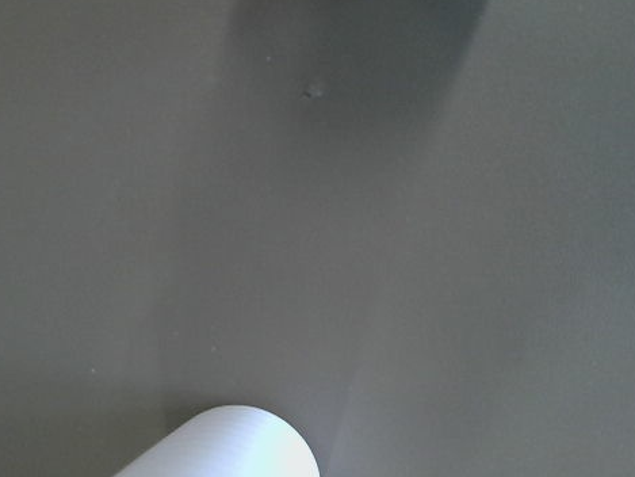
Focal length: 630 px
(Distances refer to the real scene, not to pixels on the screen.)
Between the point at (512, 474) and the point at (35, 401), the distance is 7 inches.
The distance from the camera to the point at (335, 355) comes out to 8 inches.
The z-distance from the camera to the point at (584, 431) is 8 inches.
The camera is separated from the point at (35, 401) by 9 inches.
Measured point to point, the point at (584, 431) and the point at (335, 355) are 3 inches apart.
